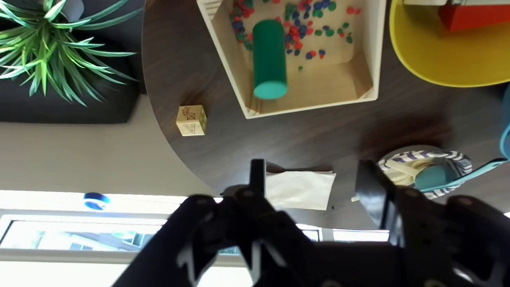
Sorting the image centre and the yellow bowl at column 459, row 59 by x ascending, which comes first, the centre or the object?
[A] the centre
[B] the object
A
Would a robot that believes the plain green cylinder at column 269, row 68 is further left than the red block at column 461, row 17 in this view be mistaken?
[A] no
[B] yes
A
Viewing this image upside down (turned, not mirrored), which side of the plain green cylinder at column 269, row 68 is the red block at column 461, row 17 on, left or right?
[A] left
[B] right
A
If the yellow bowl at column 459, row 59 were knocked straight sideways toward the closer of the photo's left and right edges, which edge would it head for, right or left?
[A] right
[B] left
A
Which of the red block at column 461, row 17 or the plain green cylinder at column 269, row 68 sits with a smaller gap to the image's upper border?
[A] the plain green cylinder
[B] the red block
B
